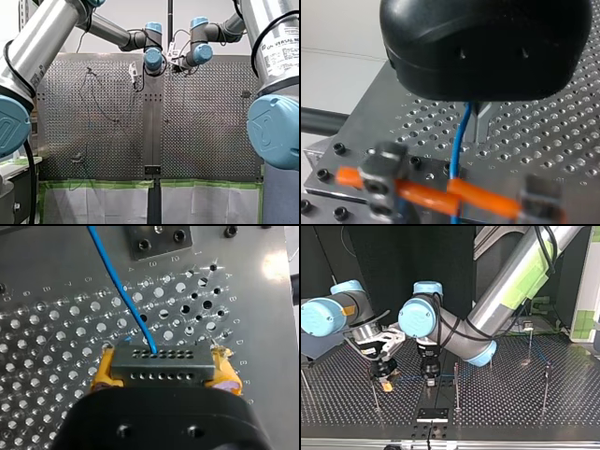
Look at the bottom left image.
From point (288, 386), how far is the dark connector at (161, 368)? Answer in centimeters. Answer in JSON.
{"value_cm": 19.3}
Find which of the dark connector at (161, 368) and point (200, 423) lies farther from the camera. Answer in JSON.
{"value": "dark connector at (161, 368)"}
Need depth of point (193, 260) from the camera. Answer in centimeters. Answer in JSON.
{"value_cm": 24.2}
How far is point (18, 316) from where the picture was taken? Answer in centimeters. Answer in JSON.
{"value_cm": 27.1}
Does the gap between the lens and point (234, 323) exceed 20 cm? Answer in JSON.
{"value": true}
Estimate the camera's range to point (263, 373). Answer in centimeters. Answer in JSON.
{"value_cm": 25.7}
